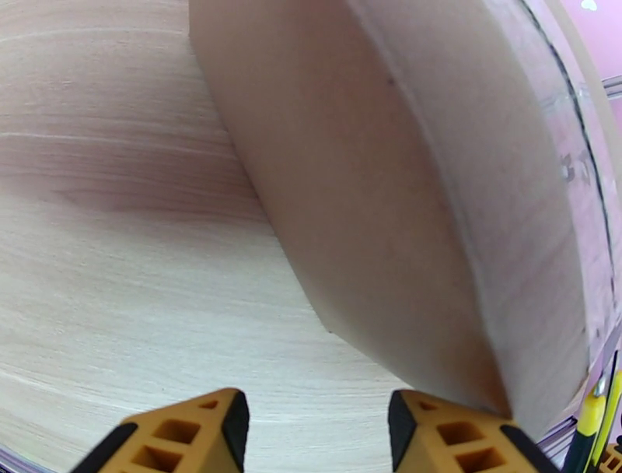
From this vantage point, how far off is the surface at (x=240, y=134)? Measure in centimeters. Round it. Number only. 16
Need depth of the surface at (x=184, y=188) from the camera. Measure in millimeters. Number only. 187
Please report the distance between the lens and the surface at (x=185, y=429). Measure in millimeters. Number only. 69
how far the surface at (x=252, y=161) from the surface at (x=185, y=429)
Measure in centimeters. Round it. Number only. 13
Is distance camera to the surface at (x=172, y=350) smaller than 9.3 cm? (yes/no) no
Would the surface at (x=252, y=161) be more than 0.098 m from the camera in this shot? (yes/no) yes
